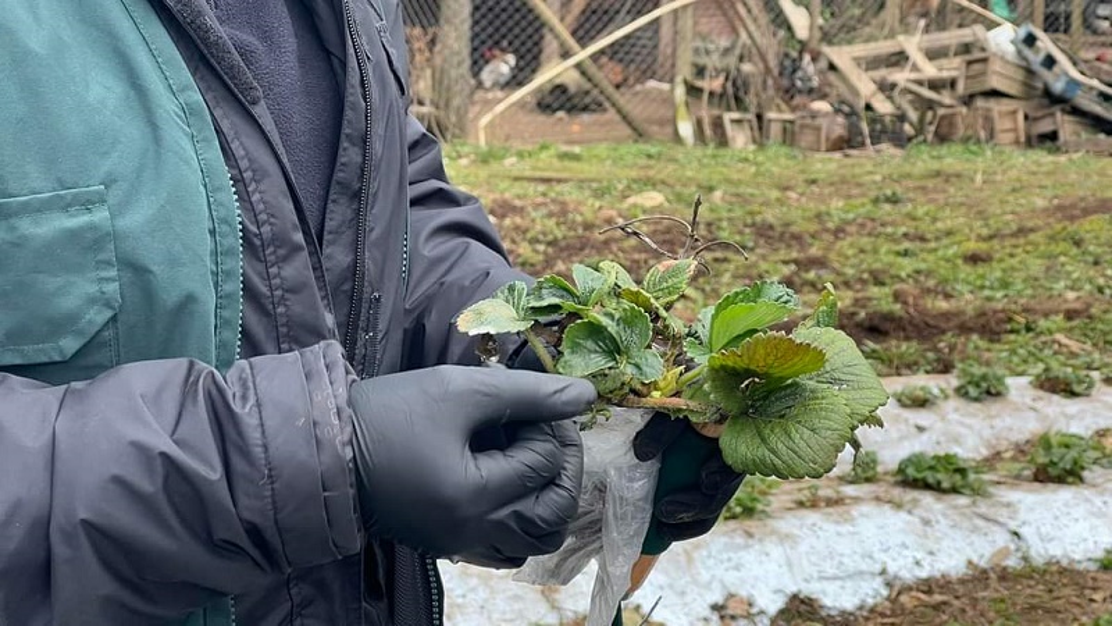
**How wide is the black nitrile glove @ <467, 480>, so I know how far to open the claw? [meters] Digits only.**
0.099

**length the strawberry plant @ <698, 355> please
[meters] Digits only.**
0.236

**How far away from the viewer does the strawberry plant @ <698, 355> sit? [meters] Digits only.**
1.100

